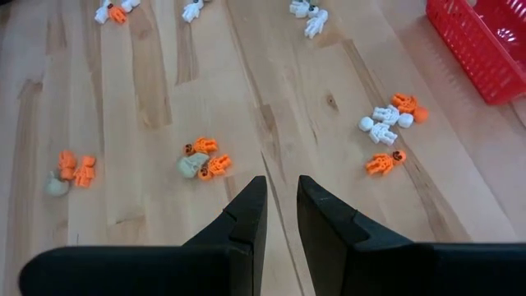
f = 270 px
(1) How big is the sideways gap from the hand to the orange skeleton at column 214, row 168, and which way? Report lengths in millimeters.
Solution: 56 millimeters left
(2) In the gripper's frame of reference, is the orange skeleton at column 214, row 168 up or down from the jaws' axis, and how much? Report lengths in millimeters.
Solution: 57 millimeters down
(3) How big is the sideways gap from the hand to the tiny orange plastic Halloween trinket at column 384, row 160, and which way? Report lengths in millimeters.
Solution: 98 millimeters right
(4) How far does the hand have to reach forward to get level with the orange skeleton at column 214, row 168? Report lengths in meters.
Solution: 0.142 meters
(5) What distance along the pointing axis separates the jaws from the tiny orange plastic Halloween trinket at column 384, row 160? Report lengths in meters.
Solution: 0.120 meters
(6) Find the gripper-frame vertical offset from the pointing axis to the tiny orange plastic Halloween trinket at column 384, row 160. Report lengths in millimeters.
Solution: 38 millimeters down
